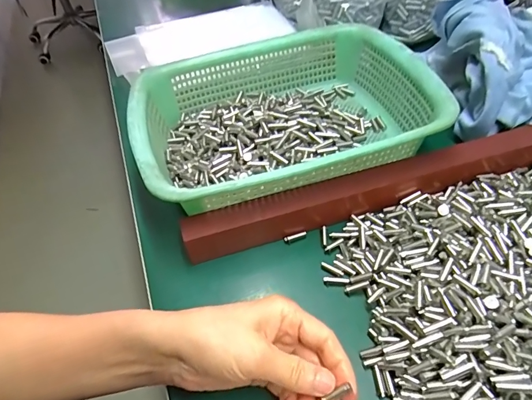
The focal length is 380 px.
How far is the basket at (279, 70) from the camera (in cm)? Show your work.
Edge pixels: (132, 153), (438, 77)
Physical size ≈ 33.6 cm
Size in pixels = sqrt((438 - 132)^2 + (153 - 77)^2) = 315 px
Depth = focal length * physical size / size in pixels = 380 * 33.6 / 315 = 40.5 cm
